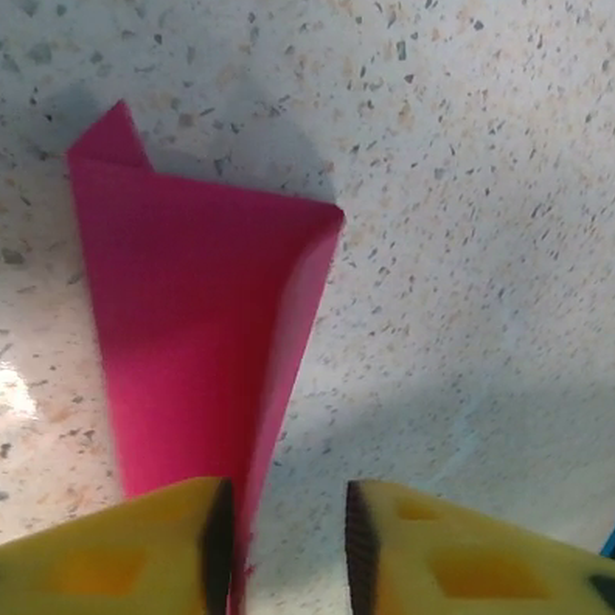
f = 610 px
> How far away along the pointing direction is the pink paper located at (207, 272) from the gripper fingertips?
50 mm along the approach axis.
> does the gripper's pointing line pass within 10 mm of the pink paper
No
